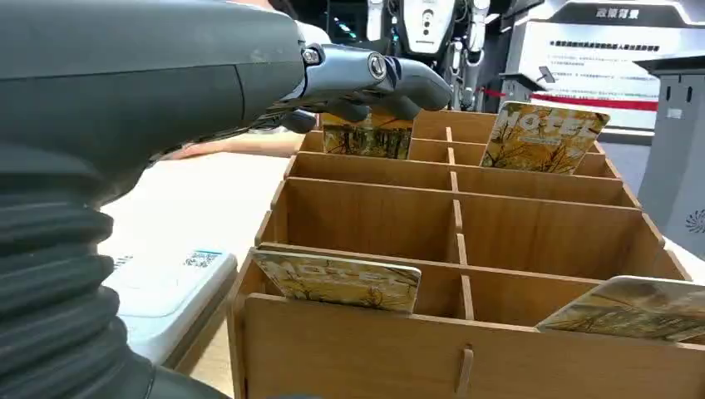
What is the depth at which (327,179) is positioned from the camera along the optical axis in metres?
0.20

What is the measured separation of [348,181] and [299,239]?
0.142ft

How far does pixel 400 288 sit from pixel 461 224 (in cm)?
6.9

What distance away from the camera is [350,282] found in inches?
4.39

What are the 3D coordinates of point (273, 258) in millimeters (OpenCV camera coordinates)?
(-22, 16, 101)

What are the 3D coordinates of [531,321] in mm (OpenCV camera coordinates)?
(75, 50, 150)

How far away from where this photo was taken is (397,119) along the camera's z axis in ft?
0.59

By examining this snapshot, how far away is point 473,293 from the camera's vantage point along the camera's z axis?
148 mm

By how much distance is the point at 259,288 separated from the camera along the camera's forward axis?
15.9 cm

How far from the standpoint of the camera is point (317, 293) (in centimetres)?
12.9

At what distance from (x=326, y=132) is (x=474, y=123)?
3.86 inches

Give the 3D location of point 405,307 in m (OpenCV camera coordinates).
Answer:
(0.019, 0.037, 0.126)

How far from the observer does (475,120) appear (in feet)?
0.75

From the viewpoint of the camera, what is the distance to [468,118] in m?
0.23

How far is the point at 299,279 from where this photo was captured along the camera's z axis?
0.12 m
